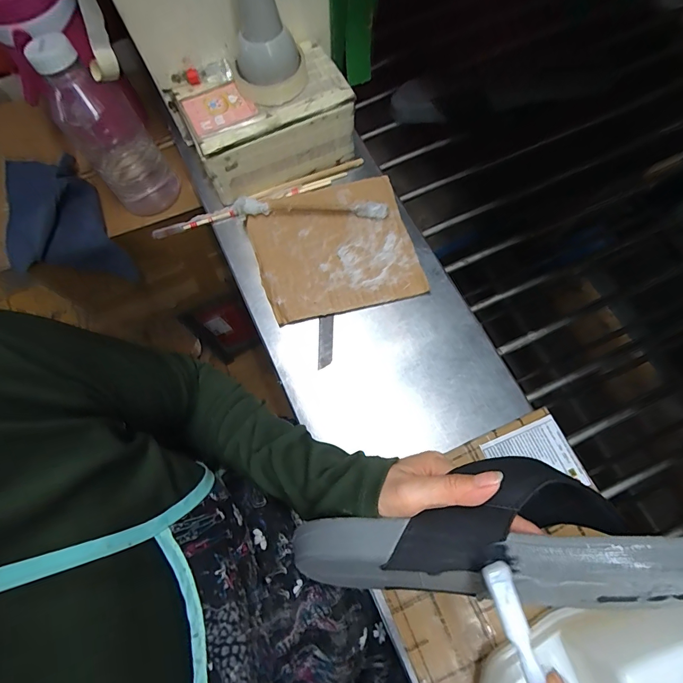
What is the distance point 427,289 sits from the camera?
1.506 feet

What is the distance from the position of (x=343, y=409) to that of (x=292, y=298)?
14.2 centimetres

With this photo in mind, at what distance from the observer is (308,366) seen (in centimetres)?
43.4

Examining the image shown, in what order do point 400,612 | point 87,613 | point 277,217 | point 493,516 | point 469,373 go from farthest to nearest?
point 277,217 > point 469,373 > point 400,612 > point 493,516 > point 87,613

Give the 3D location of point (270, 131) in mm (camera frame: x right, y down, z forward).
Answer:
(-82, -242, 443)

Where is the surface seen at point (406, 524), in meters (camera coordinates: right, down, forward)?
(0.041, 0.115, 0.240)

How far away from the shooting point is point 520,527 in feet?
0.734

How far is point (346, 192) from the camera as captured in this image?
0.501m

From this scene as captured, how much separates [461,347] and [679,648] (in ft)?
0.933

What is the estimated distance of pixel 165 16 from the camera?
21.13 inches

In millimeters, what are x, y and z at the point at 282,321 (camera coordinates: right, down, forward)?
(-69, -24, 447)

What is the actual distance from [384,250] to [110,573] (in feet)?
1.322

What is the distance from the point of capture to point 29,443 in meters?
0.162

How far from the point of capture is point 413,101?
584 millimetres

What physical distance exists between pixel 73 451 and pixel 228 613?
4.84 inches

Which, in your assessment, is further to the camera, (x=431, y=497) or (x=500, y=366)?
(x=500, y=366)

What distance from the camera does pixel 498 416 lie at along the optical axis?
0.413m

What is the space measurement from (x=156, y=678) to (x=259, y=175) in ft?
1.566

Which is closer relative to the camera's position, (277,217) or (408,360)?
(408,360)

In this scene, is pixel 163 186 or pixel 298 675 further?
pixel 163 186

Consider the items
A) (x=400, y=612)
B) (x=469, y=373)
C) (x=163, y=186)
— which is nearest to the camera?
(x=400, y=612)

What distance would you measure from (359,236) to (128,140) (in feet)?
1.189

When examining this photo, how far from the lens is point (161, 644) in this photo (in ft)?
0.596
